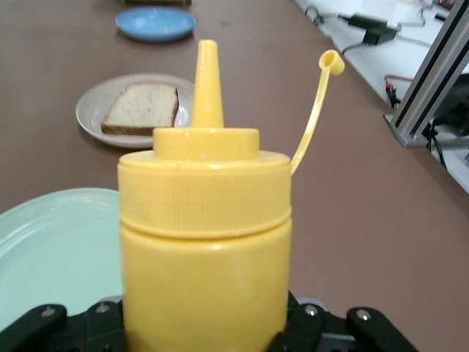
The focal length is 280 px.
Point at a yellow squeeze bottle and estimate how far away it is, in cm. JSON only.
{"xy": [206, 221], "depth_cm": 7.6}
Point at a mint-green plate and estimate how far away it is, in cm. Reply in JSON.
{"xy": [61, 256], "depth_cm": 27.7}
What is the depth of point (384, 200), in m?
0.372
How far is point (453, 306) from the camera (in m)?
0.279
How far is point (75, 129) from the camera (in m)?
0.430
